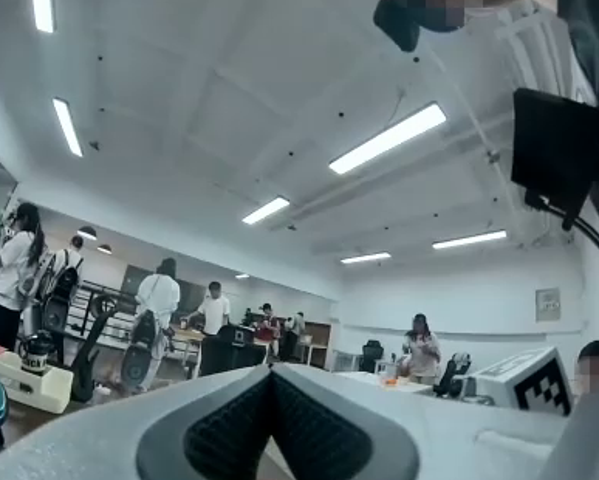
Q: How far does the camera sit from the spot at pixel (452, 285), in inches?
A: 180.2
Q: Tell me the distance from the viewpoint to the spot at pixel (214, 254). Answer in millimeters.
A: 4882
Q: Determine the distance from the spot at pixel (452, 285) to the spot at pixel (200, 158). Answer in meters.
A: 5.688
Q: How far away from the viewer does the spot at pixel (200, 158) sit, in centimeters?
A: 395.5
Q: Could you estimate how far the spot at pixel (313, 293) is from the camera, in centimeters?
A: 626.5
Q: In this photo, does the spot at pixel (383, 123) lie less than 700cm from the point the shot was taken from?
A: Yes
